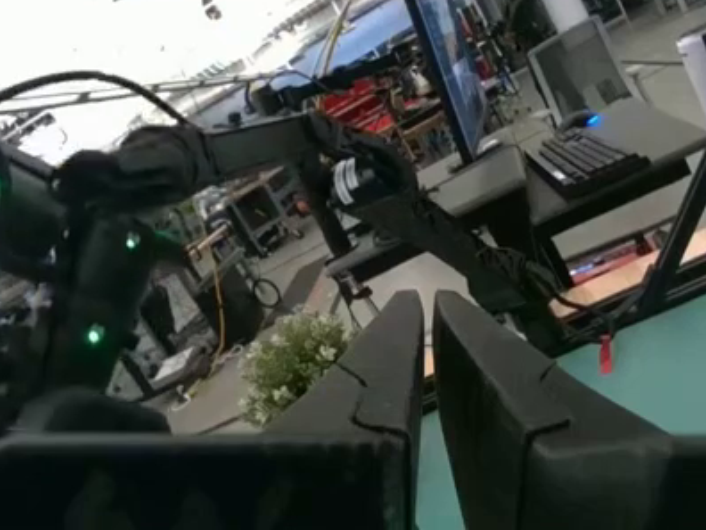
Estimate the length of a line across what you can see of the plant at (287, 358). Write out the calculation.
Actual span ≈ 14.8 cm
Opposite edges: (240, 406), (330, 317)
Apparent span = √((330 − 240)² + (406 − 317)²) = 127 px
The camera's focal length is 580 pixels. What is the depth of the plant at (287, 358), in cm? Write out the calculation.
Distance = focal length × actual span / apparent span = 580 × 14.8 / 127 = 67.6 cm
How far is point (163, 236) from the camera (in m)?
0.39
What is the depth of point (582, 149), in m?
1.29
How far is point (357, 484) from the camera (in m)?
0.04
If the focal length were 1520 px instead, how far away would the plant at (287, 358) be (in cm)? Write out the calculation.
Distance = focal length × actual span / apparent span = 1520 × 14.8 / 127 = 177.1 cm
